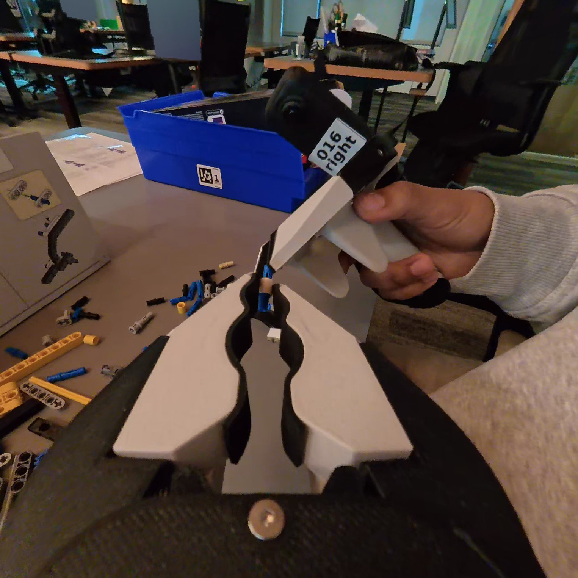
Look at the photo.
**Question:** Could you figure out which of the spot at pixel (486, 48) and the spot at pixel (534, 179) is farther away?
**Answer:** That would be the spot at pixel (486, 48).

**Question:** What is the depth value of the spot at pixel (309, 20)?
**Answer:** Around 12 feet.

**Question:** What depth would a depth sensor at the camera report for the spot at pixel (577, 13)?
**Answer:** Estimated at 6 feet.

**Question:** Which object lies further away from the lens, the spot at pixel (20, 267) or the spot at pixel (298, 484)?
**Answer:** Probably the spot at pixel (20, 267).

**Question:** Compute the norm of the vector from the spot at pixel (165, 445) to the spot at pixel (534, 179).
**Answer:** About 12 feet, straight-line.

